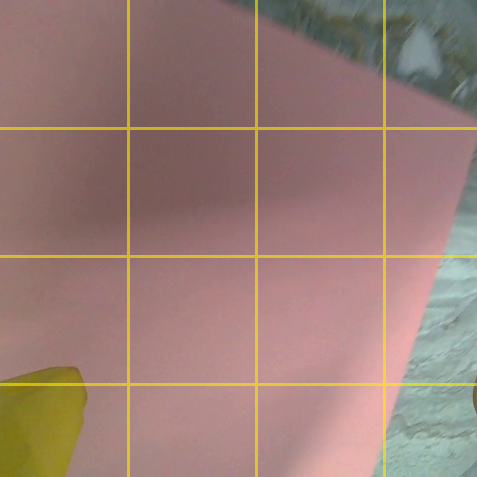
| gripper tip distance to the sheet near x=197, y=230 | 2 inches |
